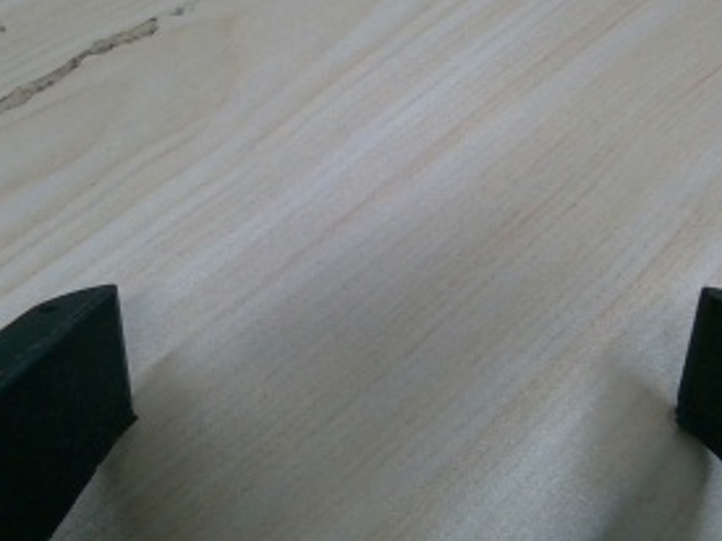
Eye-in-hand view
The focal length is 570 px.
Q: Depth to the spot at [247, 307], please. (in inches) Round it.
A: 4 in
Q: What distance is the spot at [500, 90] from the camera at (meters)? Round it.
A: 0.13 m
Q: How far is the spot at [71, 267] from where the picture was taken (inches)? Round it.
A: 4 in
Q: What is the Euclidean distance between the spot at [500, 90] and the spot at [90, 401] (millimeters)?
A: 107 mm
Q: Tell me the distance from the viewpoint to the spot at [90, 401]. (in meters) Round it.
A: 0.07 m
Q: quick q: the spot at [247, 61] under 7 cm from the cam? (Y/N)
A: N
